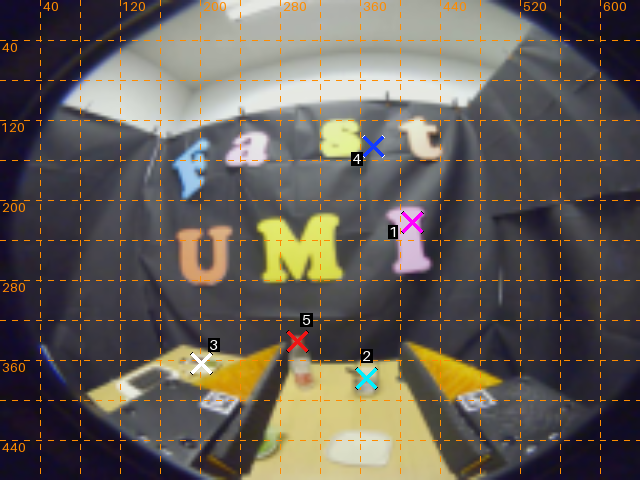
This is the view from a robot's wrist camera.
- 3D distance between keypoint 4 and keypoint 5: 956 millimetres
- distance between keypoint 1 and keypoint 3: 1113 millimetres
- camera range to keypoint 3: 684 millimetres
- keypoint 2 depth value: 529 millimetres
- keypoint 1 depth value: 878 millimetres
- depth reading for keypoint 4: 942 millimetres
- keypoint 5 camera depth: 587 millimetres
